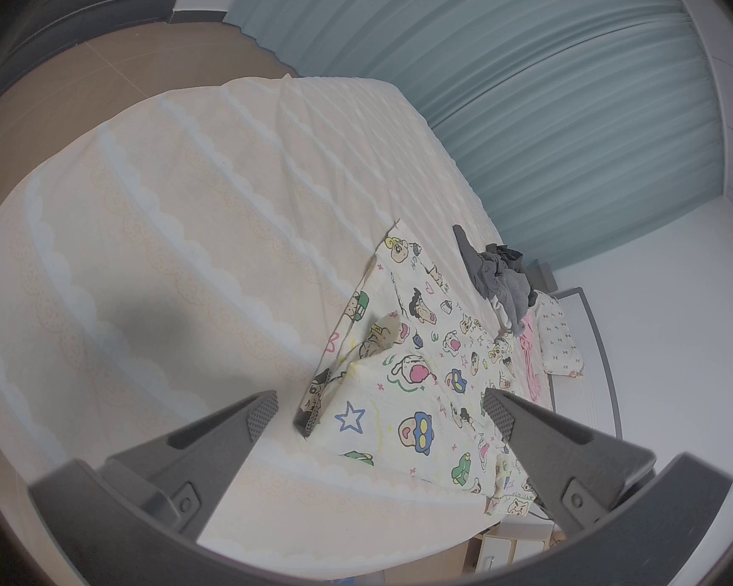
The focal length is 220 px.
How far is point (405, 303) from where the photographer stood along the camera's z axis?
280 millimetres

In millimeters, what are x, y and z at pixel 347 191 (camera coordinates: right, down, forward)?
(-26, -134, 276)

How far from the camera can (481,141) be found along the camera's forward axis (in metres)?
1.10

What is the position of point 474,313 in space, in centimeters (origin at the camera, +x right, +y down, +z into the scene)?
(23.3, 4.5, 44.6)

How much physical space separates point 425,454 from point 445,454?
0.136ft

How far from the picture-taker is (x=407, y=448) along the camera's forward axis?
0.571ft

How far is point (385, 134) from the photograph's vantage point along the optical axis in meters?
0.45

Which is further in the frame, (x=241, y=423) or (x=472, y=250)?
(x=472, y=250)

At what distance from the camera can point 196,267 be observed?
0.420 ft

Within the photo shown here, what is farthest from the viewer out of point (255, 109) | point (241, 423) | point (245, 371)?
point (255, 109)

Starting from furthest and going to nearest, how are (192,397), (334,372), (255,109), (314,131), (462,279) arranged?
1. (462,279)
2. (314,131)
3. (255,109)
4. (334,372)
5. (192,397)

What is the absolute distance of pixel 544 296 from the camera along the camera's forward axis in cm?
134.0

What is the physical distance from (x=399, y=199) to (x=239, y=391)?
0.36 m

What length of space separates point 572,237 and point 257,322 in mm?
2214

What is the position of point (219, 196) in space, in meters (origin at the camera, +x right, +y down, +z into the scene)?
(-0.122, -0.078, 0.153)

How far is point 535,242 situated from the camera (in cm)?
152.8

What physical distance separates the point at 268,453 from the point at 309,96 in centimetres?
47.5

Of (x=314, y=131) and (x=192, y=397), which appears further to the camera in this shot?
(x=314, y=131)

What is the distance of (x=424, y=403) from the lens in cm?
20.7

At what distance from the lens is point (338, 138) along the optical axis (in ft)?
1.00

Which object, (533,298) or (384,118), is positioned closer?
(384,118)

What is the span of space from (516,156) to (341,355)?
163.4 cm
